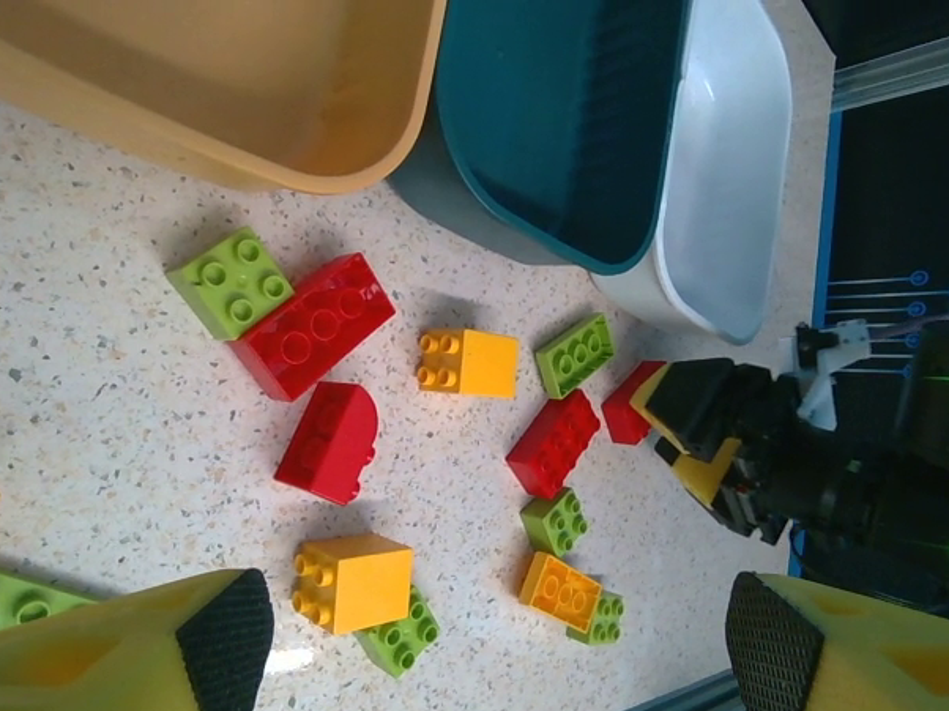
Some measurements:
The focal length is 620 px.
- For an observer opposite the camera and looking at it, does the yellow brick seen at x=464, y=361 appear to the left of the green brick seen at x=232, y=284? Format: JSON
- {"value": "yes"}
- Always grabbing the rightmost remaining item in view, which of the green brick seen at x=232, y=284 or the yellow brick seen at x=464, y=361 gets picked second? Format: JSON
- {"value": "the green brick"}
